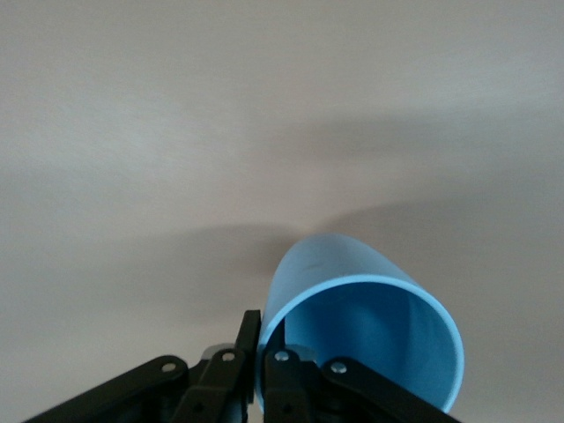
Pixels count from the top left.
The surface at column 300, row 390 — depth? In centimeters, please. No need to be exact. 10 centimeters.
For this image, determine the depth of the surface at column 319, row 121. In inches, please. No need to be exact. 10 inches.
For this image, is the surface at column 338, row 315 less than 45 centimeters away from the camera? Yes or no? Yes.
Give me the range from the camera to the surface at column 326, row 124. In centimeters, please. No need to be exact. 24 centimeters.
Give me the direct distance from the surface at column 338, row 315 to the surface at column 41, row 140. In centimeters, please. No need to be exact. 24 centimeters.
